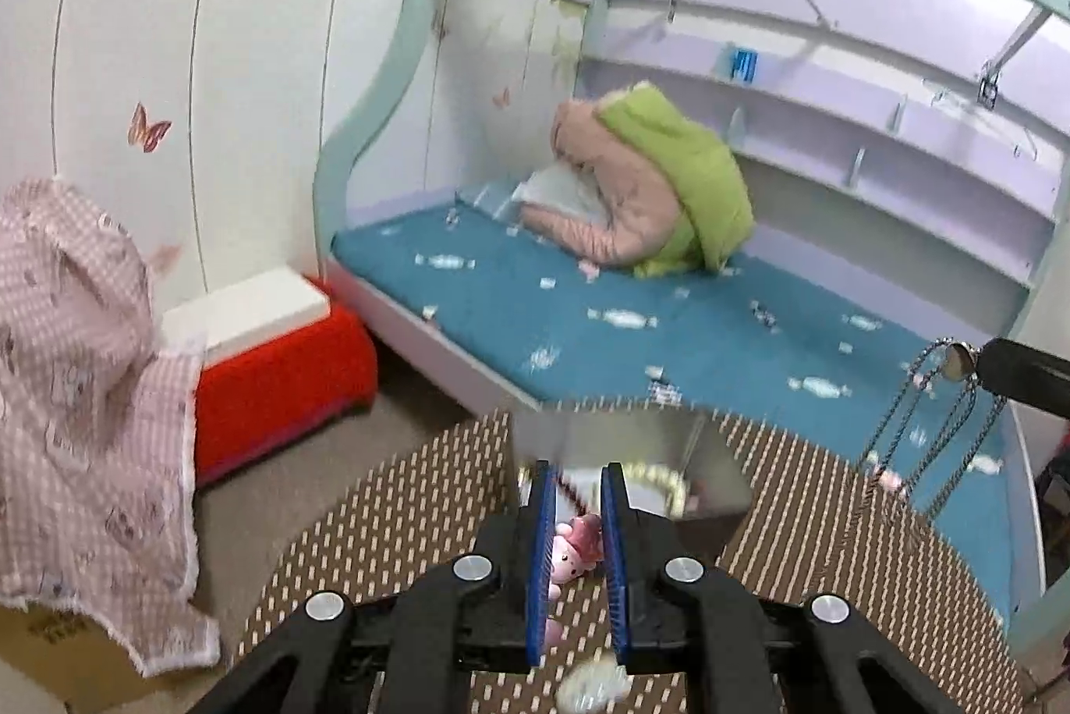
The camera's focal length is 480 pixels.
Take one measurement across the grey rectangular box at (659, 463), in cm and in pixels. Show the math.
True span ≈ 14.5 cm
Edges: (549, 409), (749, 507)
Span in the image = √((749 - 549)² + (507 - 409)²) = 223 px
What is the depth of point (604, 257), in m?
1.362
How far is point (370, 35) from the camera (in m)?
1.064
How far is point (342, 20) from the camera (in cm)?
97.0
